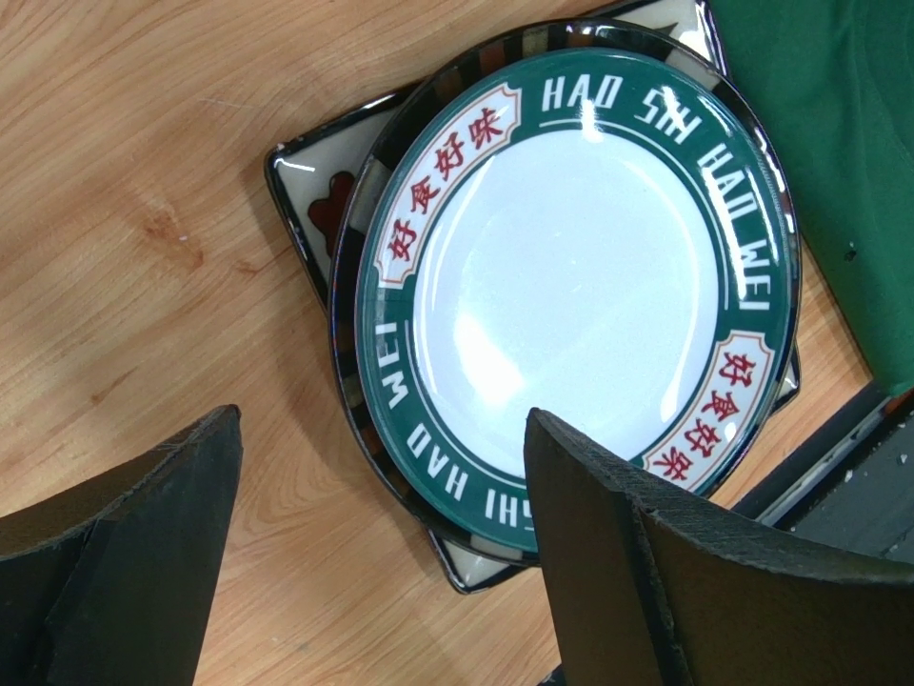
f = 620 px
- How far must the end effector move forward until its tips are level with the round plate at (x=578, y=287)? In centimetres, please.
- Something like 10.8cm.
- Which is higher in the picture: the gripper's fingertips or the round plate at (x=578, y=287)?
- In the picture, the round plate at (x=578, y=287) appears higher than the gripper's fingertips.
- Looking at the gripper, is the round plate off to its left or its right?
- Right, no doubt.
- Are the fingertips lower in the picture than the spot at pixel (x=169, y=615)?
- No.
